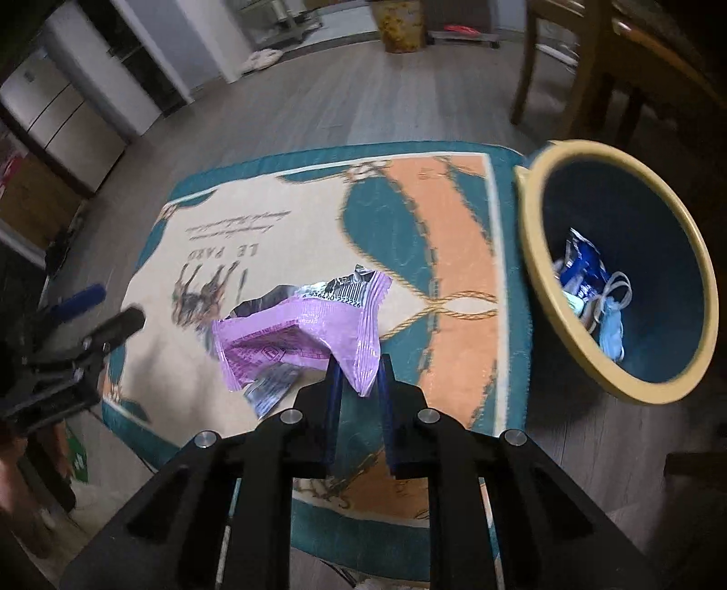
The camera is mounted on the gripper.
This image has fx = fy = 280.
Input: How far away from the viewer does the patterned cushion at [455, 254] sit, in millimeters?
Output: 218
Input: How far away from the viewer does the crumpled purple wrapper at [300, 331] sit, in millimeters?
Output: 123
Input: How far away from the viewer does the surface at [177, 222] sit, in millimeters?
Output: 342
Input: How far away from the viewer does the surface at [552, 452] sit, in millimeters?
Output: 309
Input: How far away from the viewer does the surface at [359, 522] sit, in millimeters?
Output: 157
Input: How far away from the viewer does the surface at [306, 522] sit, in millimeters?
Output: 163
